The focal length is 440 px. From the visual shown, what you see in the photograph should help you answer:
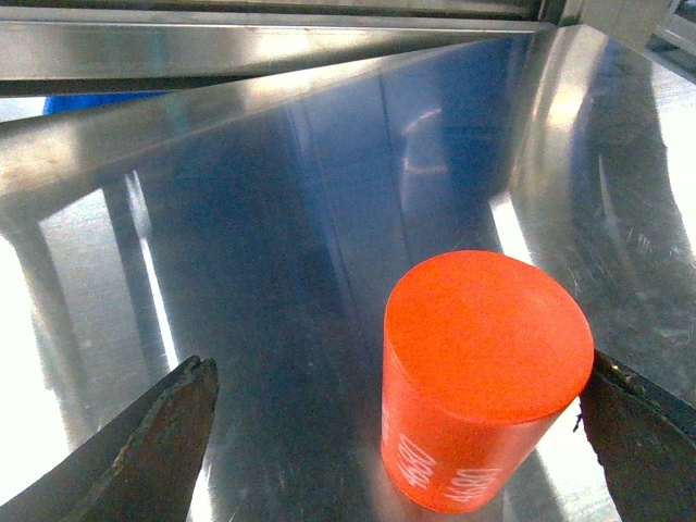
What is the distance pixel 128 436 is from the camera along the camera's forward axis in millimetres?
71

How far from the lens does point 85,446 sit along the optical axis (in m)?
0.072

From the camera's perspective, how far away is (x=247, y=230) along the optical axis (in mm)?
267

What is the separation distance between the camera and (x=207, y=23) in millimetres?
380

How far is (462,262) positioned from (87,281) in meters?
0.217

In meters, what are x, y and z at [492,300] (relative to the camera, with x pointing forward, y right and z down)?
(0.105, 0.033, 0.008)

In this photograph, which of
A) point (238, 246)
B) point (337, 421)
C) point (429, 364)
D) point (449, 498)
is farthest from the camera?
point (238, 246)

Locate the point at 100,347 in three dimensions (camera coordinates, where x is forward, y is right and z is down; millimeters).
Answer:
(213, -125, 38)

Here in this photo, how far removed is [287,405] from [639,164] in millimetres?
283

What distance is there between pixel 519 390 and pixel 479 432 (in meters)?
0.012

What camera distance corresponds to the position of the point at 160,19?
0.361m

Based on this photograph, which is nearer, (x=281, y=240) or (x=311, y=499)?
(x=311, y=499)

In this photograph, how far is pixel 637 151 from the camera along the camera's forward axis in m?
0.309

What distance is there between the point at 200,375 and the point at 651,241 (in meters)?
0.257

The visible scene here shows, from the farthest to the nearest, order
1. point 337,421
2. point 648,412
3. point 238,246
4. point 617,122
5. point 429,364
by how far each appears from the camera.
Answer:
point 617,122 → point 238,246 → point 337,421 → point 429,364 → point 648,412

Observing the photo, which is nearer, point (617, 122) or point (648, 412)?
point (648, 412)

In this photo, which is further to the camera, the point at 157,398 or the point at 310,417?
the point at 310,417

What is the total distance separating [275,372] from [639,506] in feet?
0.496

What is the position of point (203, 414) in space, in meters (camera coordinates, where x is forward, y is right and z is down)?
(0.094, -0.033, 0.032)

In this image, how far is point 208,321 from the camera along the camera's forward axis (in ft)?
0.726

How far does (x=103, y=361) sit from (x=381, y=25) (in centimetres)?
37.1

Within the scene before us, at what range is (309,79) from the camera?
1.247 feet

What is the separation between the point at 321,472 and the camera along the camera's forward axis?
170 mm
